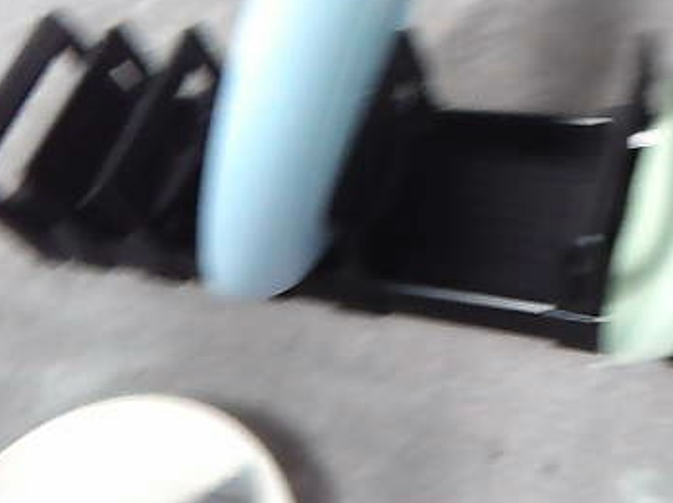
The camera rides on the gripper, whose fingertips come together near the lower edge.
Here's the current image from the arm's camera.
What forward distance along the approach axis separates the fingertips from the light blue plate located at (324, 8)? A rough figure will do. 17 cm
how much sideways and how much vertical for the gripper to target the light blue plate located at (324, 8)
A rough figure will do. 4 cm left / 7 cm up
